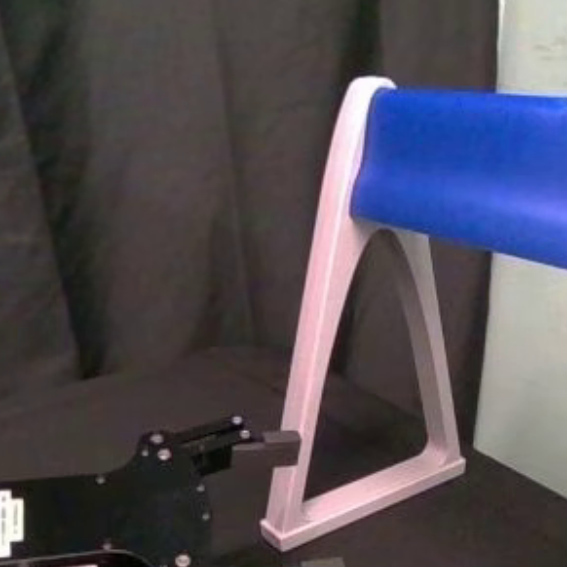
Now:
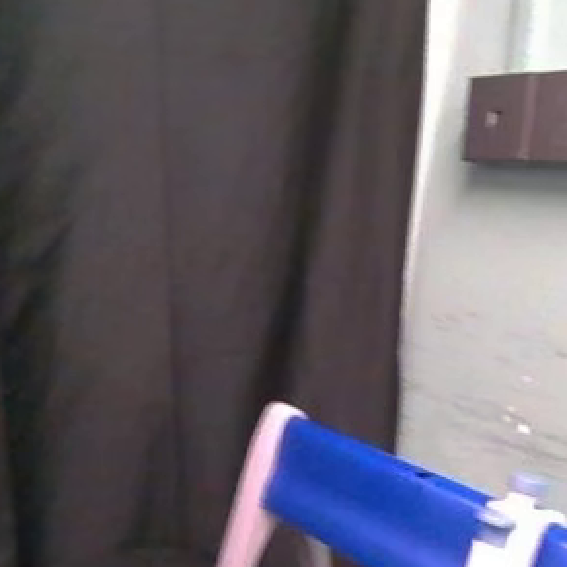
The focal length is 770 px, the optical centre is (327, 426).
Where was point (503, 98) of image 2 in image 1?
out of view
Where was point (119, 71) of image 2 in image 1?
out of view
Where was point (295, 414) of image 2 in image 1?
[381, 84]
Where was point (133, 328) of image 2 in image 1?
[177, 76]
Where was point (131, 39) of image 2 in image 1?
out of view
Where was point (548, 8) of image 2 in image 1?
out of view
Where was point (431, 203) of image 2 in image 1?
out of view
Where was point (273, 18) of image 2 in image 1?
out of view
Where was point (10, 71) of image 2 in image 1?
out of view
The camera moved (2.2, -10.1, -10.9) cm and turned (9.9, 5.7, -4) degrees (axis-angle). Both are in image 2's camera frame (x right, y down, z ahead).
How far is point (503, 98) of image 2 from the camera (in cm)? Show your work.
Same point in image 1: out of view, so can't triangulate
Depth by eye ≈ 81.1 cm
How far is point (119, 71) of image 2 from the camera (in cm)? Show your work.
Same point in image 1: out of view, so can't triangulate
Depth by eye ≈ 74.1 cm
